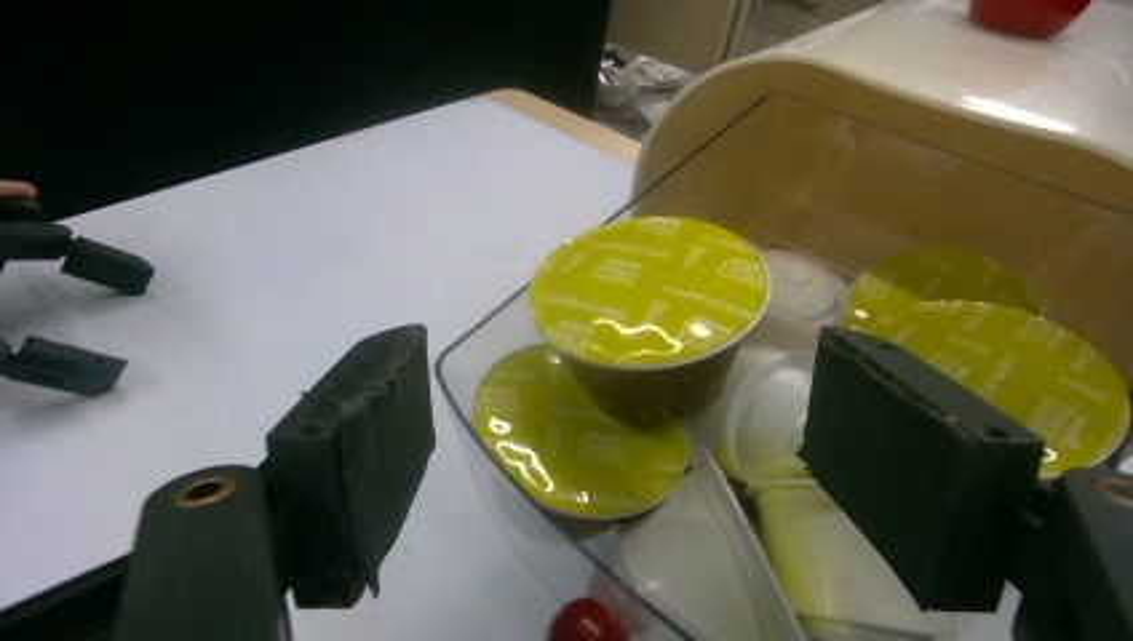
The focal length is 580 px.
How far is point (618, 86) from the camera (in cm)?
187.3
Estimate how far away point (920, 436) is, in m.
0.070
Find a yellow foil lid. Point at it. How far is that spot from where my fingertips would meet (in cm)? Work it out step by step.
Where the fingertips would meet: pixel (611, 354), depth ≈ 11.2 cm
Yellow foil lid: pixel (648, 297), depth ≈ 12.5 cm
Ahead = object depth - fingertip depth = 12.5 - 11.2 = 1.3 cm
Right of the fingertips ≈ 0.9 cm
Down from the fingertips ≈ -1.1 cm
Straight-line distance = √(ahead² + right² + down²) = √(1.3² + 0.9² + (-1.1)²) = 1.9 cm
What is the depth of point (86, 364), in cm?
27.9
